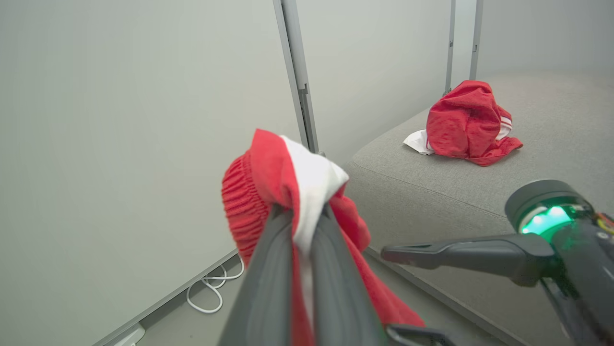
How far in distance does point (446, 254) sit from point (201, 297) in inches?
31.50

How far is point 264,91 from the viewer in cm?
68.6

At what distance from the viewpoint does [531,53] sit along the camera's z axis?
108.9 cm

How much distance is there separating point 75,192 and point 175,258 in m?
0.292

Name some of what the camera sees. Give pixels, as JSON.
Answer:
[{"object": "white band", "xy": [311, 177]}, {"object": "gathered red waistband", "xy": [239, 202]}]

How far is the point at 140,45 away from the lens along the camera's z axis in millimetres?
480

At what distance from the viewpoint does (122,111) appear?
1.604ft

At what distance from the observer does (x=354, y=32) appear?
0.840 metres

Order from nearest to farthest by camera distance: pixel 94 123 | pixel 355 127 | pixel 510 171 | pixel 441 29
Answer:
pixel 510 171 → pixel 94 123 → pixel 355 127 → pixel 441 29

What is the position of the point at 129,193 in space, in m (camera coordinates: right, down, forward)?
(-0.415, 0.063, 0.536)

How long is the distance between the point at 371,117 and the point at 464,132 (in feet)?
2.069

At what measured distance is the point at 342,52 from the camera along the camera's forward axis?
832 millimetres

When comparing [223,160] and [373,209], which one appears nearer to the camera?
[373,209]

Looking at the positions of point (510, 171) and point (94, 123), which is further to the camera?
point (94, 123)

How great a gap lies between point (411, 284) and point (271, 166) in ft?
2.271

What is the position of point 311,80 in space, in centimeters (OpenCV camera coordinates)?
(1.2, -28.8, 78.1)

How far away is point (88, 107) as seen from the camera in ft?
1.479

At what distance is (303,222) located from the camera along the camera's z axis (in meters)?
0.072
